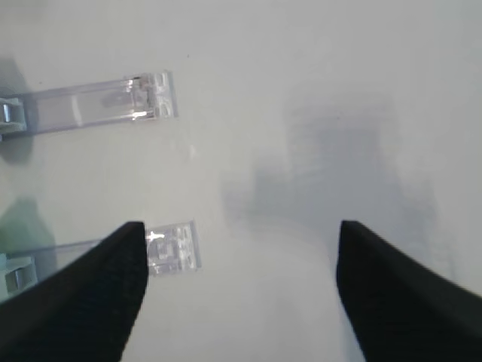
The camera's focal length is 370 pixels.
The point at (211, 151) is 0.0 inches above the work surface.
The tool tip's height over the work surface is 6.9 inches.
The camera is 11.7 inches above the work surface.
